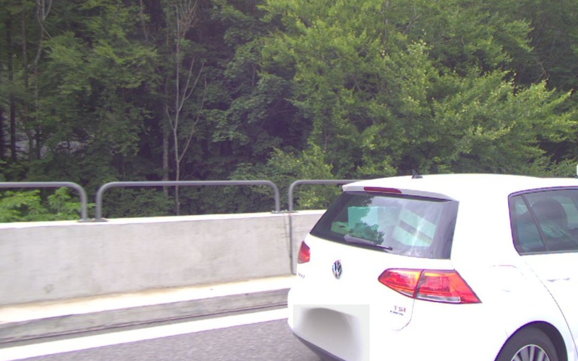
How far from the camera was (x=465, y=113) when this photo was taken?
11.5 meters

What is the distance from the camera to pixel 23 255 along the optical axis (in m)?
5.11

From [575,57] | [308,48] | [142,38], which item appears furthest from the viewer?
[575,57]

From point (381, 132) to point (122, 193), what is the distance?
8487mm

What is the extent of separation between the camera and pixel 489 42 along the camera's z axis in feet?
46.1

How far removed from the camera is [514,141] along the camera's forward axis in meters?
12.9

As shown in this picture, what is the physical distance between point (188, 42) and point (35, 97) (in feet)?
18.8

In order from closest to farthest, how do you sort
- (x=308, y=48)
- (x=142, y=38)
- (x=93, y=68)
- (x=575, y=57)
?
1. (x=308, y=48)
2. (x=93, y=68)
3. (x=142, y=38)
4. (x=575, y=57)

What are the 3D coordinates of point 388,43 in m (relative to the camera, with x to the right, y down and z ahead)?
(2.44, -3.22, 13.06)

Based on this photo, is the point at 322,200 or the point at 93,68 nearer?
the point at 322,200

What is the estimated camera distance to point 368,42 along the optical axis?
11.9 meters

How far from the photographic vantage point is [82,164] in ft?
54.4

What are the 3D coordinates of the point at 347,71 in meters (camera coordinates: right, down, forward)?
(1.59, -2.84, 14.47)

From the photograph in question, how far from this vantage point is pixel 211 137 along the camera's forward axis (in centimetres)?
1896

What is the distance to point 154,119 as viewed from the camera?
20852mm

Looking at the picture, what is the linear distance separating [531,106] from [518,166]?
8.40 feet

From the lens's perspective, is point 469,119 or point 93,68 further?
point 93,68

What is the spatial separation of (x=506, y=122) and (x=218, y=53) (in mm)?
11258

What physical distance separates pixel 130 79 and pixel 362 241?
14.3 m

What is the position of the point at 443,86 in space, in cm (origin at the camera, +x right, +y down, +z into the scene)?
(387, -224, 1337)

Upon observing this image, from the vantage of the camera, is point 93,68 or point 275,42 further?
point 93,68

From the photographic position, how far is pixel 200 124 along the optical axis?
17983 millimetres

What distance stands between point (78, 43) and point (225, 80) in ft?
15.8
